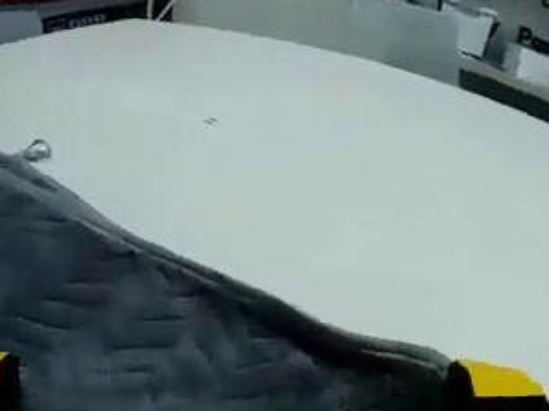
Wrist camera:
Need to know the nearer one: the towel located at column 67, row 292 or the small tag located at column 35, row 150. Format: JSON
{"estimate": "towel"}

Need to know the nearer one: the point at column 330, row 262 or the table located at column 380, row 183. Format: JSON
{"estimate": "point at column 330, row 262"}

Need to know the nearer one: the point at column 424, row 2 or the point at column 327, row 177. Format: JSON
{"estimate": "point at column 327, row 177"}

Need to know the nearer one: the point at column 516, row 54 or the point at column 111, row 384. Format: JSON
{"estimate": "point at column 111, row 384"}

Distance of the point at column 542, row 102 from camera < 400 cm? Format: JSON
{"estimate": true}

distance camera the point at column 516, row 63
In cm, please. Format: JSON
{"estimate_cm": 174.7}

